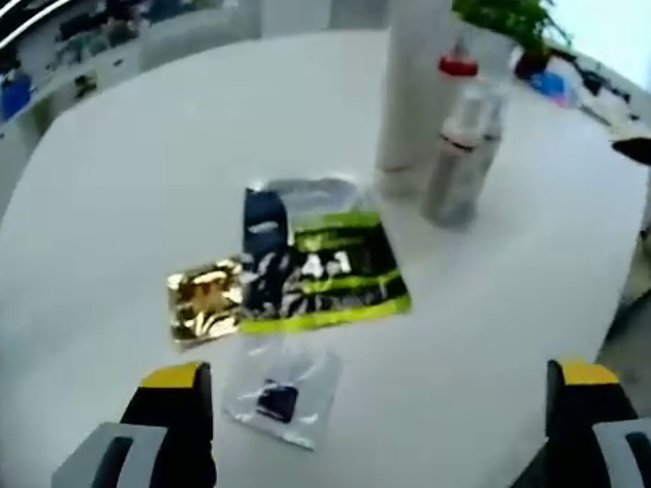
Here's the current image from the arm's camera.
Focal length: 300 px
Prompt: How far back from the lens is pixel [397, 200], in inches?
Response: Approx. 11 inches.

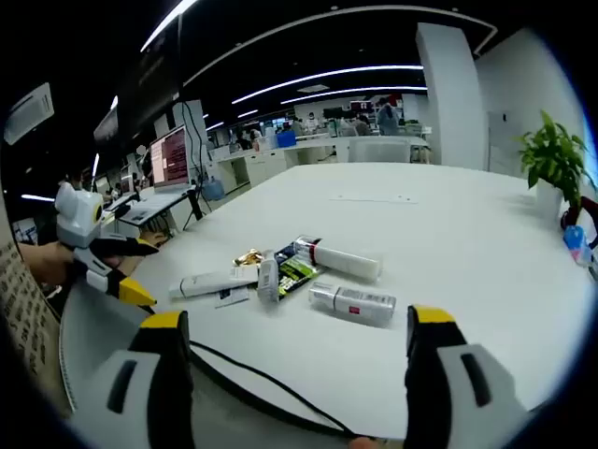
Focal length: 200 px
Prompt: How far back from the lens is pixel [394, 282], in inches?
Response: Approx. 11 inches.

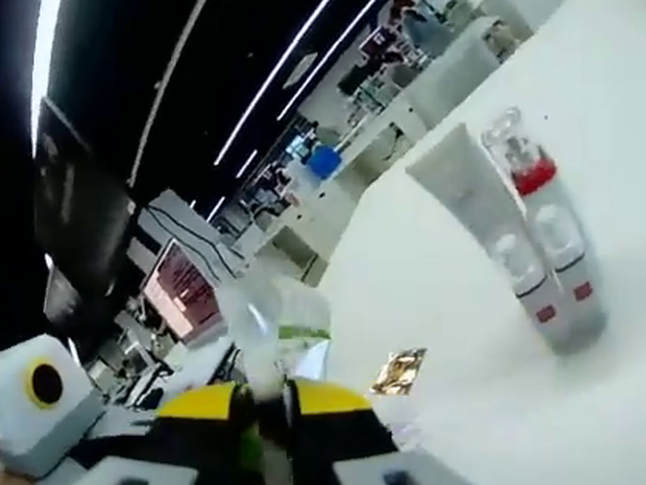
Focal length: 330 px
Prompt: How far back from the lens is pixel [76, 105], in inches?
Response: Approx. 77 inches.

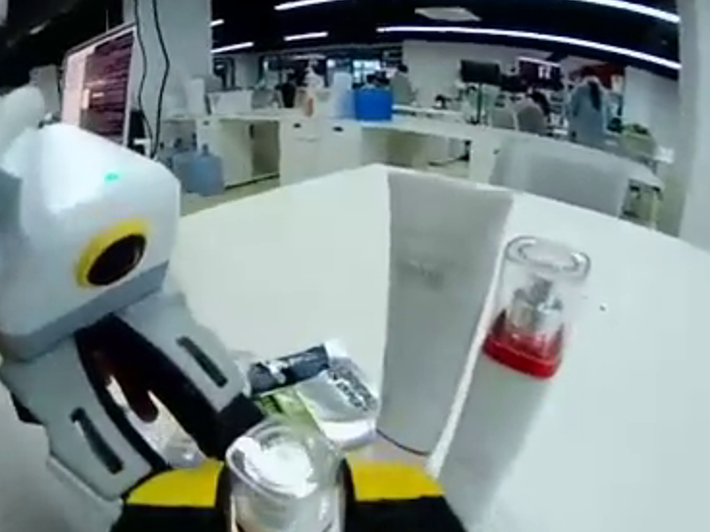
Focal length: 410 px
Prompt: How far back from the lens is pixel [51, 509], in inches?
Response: Approx. 7 inches.

